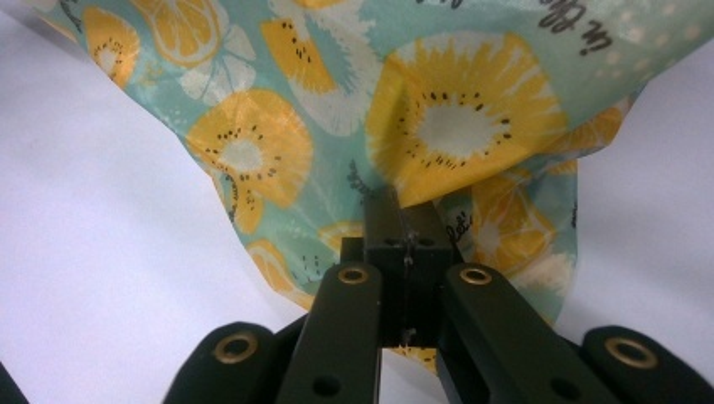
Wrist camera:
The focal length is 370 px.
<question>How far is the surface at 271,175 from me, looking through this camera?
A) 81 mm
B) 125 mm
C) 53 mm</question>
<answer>B</answer>
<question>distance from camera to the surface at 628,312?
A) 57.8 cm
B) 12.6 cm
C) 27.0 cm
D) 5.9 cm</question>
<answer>B</answer>
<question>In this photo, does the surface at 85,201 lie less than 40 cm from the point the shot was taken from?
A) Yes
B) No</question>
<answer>A</answer>
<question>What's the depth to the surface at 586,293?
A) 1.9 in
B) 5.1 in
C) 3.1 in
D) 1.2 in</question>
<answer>B</answer>
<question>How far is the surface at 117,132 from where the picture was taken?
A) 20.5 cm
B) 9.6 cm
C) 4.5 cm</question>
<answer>A</answer>
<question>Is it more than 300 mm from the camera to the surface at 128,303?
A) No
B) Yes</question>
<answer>A</answer>
